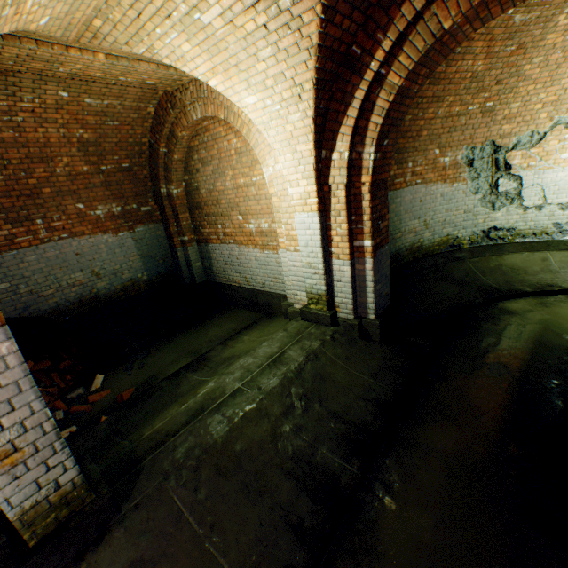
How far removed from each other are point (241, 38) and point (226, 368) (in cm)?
406

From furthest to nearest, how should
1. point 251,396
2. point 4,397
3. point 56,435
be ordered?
point 251,396, point 56,435, point 4,397

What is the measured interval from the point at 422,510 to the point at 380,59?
178 inches

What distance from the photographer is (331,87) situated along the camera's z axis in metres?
3.45

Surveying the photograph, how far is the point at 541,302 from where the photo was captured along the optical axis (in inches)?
214

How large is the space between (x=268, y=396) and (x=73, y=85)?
5.69m

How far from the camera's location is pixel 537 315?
5035 millimetres

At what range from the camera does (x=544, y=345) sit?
4270 millimetres

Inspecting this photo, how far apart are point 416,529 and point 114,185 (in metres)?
7.71

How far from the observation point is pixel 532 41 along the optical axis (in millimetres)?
4723

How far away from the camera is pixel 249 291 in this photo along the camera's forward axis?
6.71m

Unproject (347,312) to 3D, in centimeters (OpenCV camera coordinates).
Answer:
(104, 47, 467)

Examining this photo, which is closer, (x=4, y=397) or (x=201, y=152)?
(x=4, y=397)

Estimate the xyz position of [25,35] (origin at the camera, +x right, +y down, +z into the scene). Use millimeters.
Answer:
(-2984, -2871, 3275)

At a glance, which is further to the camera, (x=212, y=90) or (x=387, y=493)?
(x=212, y=90)

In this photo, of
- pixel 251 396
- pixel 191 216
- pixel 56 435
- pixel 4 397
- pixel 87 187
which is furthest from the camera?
pixel 191 216

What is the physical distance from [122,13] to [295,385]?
4.65m

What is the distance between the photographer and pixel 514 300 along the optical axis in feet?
18.5

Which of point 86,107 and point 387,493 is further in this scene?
point 86,107

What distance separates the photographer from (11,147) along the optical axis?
191 inches

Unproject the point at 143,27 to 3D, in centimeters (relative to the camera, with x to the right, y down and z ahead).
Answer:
(-159, -290, 322)

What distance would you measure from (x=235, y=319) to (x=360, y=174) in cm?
423

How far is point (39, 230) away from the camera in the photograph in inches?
221
